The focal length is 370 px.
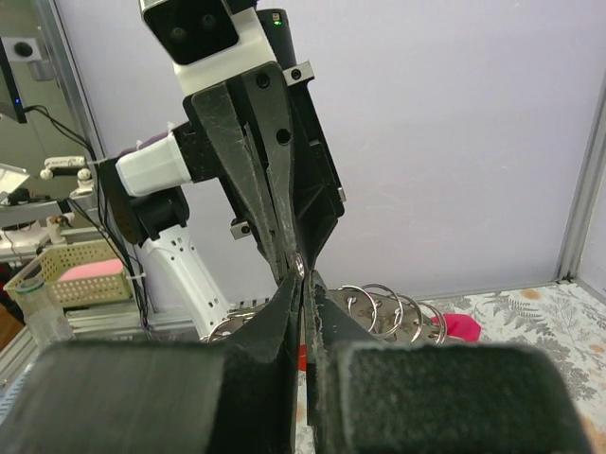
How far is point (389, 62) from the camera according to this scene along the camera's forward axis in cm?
68.5

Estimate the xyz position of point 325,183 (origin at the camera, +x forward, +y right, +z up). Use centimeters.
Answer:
(22.2, 1.1, 2.8)

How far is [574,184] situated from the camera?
821 mm

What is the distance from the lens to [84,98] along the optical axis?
66.9 centimetres

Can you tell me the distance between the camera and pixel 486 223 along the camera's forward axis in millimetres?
849

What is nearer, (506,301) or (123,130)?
(123,130)

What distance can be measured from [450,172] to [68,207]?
0.784 metres

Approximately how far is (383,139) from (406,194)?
13.5 cm

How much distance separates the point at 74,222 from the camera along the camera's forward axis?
1.264 meters

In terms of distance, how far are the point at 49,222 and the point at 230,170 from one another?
4.394ft

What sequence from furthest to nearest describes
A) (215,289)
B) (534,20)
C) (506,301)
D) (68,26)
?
(506,301)
(534,20)
(68,26)
(215,289)

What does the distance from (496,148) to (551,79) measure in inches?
6.24

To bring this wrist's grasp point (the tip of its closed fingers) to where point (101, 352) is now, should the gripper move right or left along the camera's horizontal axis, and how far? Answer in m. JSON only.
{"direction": "left", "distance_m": 0.018}

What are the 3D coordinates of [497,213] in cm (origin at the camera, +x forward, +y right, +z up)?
(83.8, 43.5, 4.1)

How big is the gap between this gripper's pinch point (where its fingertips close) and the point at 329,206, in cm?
8.3

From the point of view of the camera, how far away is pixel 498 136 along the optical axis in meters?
0.761

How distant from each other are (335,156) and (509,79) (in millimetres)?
368

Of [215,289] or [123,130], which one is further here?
[123,130]

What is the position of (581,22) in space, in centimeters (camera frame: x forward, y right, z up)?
(67.7, 50.8, 38.6)

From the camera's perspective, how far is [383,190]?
796 mm

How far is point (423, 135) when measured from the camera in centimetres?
75.0

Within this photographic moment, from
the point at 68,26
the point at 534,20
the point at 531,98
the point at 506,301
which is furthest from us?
the point at 506,301

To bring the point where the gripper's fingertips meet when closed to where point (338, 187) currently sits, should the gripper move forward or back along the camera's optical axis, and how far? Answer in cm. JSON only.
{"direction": "forward", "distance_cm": 7.8}

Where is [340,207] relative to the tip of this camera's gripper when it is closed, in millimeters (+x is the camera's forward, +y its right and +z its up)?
(76, 21, 33)

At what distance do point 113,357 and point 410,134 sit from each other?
777 millimetres

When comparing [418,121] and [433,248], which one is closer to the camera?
[418,121]

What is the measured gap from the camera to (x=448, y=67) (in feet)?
2.283
